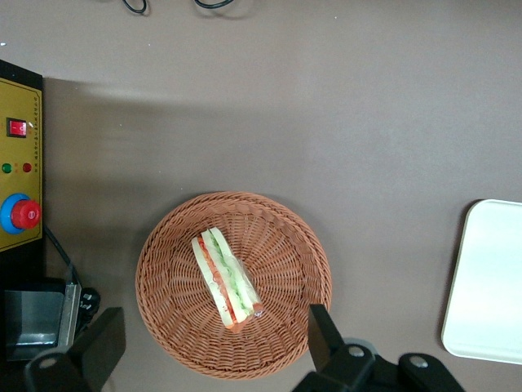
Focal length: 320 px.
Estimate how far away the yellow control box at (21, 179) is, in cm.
46.4
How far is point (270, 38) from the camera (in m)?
0.479
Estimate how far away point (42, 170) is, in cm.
50.8
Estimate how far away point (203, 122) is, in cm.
49.6
